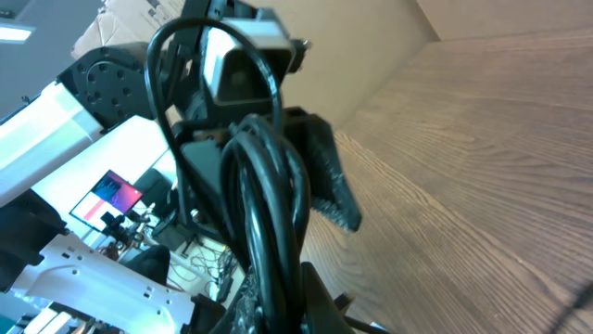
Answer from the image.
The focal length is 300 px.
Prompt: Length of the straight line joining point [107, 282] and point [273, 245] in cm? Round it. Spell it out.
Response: thirty-eight centimetres

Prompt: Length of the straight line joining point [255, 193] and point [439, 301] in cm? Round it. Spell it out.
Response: thirty-seven centimetres

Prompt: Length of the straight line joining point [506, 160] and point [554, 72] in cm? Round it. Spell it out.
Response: nineteen centimetres

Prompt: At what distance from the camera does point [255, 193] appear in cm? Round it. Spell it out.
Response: eight centimetres

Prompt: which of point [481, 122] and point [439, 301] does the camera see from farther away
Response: point [481, 122]

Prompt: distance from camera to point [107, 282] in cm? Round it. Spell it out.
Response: thirty-six centimetres

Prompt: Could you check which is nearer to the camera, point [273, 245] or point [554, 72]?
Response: point [273, 245]

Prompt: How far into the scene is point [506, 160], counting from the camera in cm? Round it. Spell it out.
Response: forty-three centimetres

